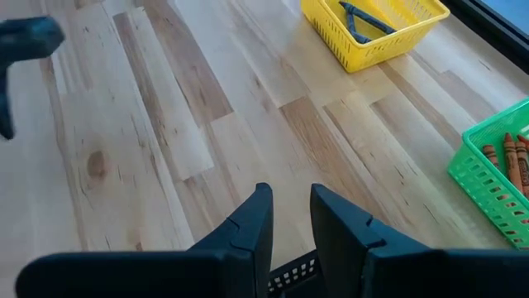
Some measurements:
Your fingertips get to the yellow bin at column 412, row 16 if you move the hand 15.6 cm to the right, 9.2 cm up and 25.2 cm forward.
